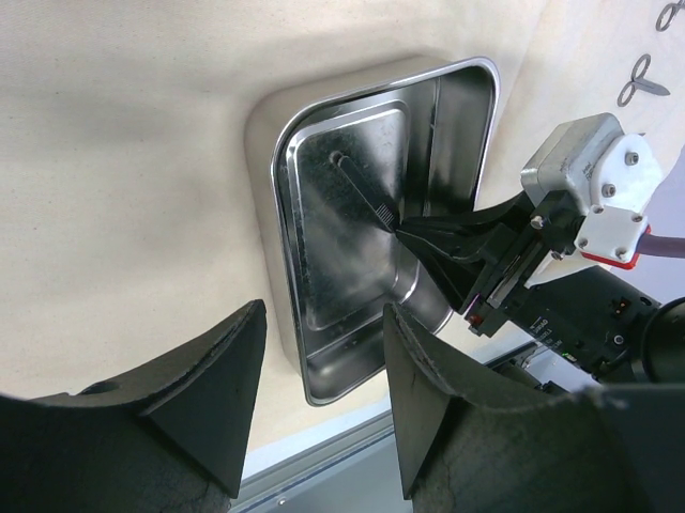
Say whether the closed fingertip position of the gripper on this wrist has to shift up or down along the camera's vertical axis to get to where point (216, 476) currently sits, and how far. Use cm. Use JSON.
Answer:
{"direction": "down", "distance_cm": 3.0}

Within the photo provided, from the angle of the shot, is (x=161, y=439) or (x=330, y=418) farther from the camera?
(x=330, y=418)

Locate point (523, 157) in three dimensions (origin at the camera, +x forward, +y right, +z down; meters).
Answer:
(0.397, 0.174, -0.098)

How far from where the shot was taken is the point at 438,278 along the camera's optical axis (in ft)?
0.975

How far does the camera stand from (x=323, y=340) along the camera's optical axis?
0.344 meters

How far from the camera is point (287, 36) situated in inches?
8.12

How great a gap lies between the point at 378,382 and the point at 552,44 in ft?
1.163

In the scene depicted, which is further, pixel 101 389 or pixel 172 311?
pixel 172 311

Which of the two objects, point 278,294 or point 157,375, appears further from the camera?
point 278,294

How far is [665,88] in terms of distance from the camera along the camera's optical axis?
506 millimetres

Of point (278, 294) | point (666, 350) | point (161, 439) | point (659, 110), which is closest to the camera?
point (161, 439)

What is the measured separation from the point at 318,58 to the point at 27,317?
196mm

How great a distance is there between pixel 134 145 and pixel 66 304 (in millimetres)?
89

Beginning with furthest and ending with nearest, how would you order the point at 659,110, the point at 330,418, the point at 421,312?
the point at 659,110, the point at 330,418, the point at 421,312

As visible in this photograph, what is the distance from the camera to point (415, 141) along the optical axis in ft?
0.964

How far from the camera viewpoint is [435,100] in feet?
0.925

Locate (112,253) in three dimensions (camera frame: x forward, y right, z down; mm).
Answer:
(211, -115, -4)

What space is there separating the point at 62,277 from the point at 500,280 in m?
0.223

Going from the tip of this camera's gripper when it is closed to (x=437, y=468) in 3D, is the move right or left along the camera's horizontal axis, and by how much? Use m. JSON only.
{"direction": "right", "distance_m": 0.021}

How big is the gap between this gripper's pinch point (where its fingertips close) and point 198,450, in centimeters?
7.5

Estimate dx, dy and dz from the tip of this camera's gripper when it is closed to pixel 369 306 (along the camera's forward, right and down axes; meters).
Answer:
(0.215, 0.030, 0.022)

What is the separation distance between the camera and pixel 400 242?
327 mm

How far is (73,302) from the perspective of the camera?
0.212 meters

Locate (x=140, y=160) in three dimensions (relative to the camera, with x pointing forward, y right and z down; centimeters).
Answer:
(19.6, -9.3, -4.7)

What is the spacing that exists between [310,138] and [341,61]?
0.147 ft

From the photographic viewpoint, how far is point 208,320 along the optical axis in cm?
27.2

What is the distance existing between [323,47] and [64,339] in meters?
0.206
